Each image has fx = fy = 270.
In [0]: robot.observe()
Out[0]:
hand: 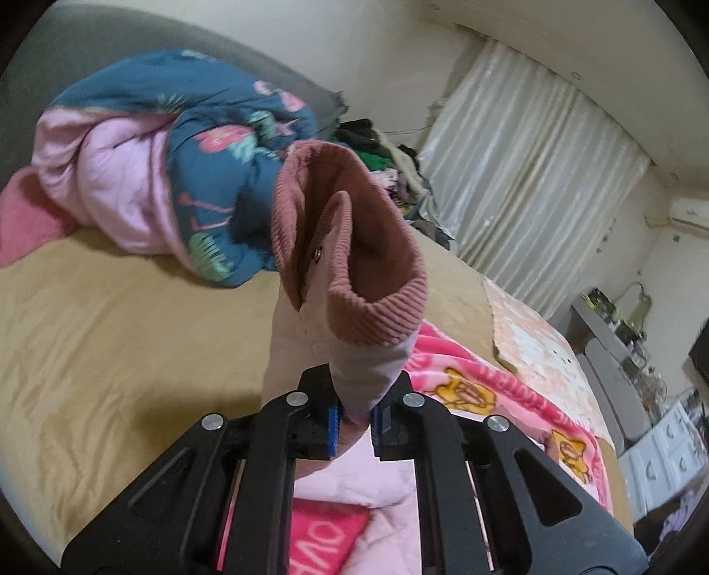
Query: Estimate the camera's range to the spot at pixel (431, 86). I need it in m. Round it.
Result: 2.2
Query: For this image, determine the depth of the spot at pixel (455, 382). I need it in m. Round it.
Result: 0.6
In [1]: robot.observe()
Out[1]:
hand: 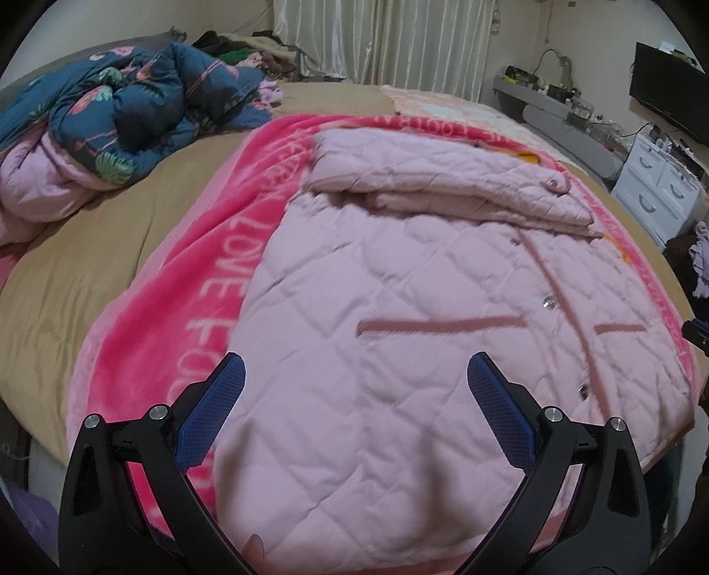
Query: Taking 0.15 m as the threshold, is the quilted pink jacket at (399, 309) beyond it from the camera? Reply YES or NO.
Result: YES.
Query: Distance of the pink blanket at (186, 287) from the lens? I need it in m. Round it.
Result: 0.2
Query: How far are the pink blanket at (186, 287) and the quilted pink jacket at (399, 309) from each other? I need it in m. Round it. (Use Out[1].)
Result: 0.2
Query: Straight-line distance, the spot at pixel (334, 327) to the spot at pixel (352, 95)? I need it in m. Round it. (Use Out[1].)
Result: 1.2
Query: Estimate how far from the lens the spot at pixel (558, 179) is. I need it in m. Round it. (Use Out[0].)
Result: 1.9
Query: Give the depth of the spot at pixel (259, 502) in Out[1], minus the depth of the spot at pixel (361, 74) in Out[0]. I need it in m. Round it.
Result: -1.8
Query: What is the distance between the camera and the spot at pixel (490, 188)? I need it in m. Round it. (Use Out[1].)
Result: 0.3
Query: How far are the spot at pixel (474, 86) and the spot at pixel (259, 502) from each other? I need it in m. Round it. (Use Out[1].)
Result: 3.1
